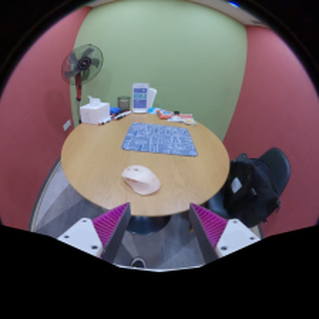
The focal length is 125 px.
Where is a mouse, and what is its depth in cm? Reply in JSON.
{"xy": [140, 178], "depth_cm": 30.7}
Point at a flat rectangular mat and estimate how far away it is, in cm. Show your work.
Location: (158, 138)
Edge pixels: (125, 136), (193, 142)
Size in pixels = √((193 − 125)² + (142 − 136)²) = 68 px
True size ≈ 30.9 cm
Distance from the camera = focal length × true size ÷ size in pixels = 125 × 30.9 ÷ 68 = 56.8 cm
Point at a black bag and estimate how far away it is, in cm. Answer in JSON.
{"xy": [257, 185], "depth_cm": 43.7}
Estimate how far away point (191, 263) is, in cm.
68.5
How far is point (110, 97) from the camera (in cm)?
137.3
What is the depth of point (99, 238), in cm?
7.3
